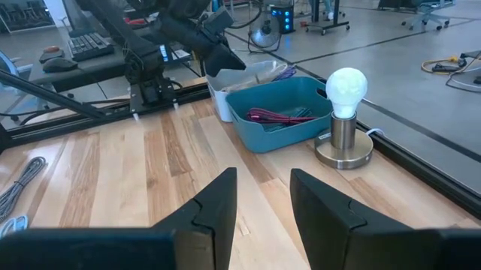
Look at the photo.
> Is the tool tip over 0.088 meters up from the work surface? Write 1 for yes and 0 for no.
1.
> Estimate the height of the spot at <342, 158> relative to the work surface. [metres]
0.019 meters.
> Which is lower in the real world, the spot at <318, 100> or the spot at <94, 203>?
The spot at <94, 203>.
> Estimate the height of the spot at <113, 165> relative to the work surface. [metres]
0.000 meters.
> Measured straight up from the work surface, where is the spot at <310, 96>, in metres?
0.044 meters.
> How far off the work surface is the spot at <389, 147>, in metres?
0.016 meters.
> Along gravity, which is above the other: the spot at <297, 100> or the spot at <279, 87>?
The spot at <279, 87>.
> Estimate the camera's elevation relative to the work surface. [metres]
0.290 meters.
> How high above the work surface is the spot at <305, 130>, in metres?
0.032 meters.
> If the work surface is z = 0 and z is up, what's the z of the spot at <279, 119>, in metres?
0.033 meters.
